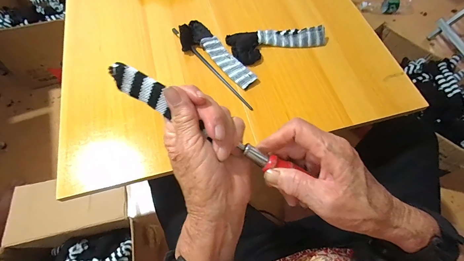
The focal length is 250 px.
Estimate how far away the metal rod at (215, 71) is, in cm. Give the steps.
Endpoints: (172, 28), (252, 110)
Real size ≈ 20.7 cm
Size in the image = √((252 − 172)² + (110 − 28)²) = 115 px
Distance = focal length × real size / size in the image = 250 × 20.7 / 115 = 45.0 cm
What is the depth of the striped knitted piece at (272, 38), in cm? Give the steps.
Endpoints: (231, 51), (326, 39)
Real size ≈ 18.0 cm
Size in the image = √((326 − 231)² + (51 − 39)²) = 96 px
Distance = focal length × real size / size in the image = 250 × 18.0 / 96 = 46.9 cm
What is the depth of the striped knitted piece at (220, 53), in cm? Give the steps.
Endpoints: (180, 25), (247, 89)
Real size ≈ 16.6 cm
Size in the image = √((247 − 180)² + (89 − 25)²) = 93 px
Distance = focal length × real size / size in the image = 250 × 16.6 / 93 = 44.6 cm
